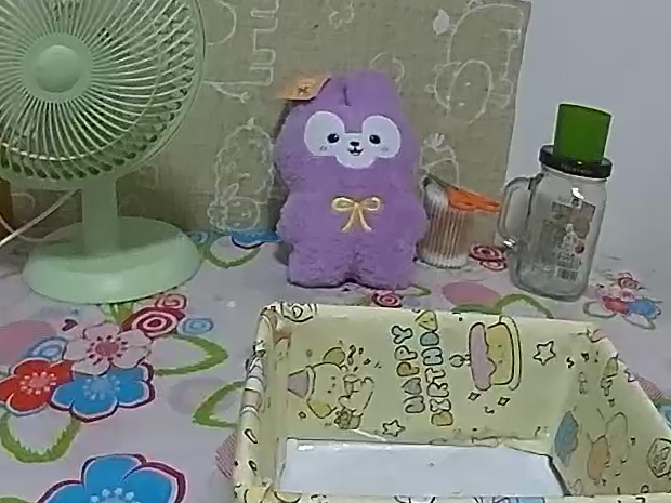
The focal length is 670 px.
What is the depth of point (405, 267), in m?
0.611
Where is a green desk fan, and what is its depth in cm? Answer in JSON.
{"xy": [65, 42], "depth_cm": 40.3}
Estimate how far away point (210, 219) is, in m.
0.716
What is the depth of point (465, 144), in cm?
69.5
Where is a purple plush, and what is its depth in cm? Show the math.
Pixel: (347, 149)
Opposite edges: (284, 182), (416, 178)
Size in pixels = √((416 - 284)² + (182 - 178)²) = 132 px
True size ≈ 12.3 cm
Distance = focal length × true size / size in pixels = 670 × 12.3 / 132 = 62.4 cm
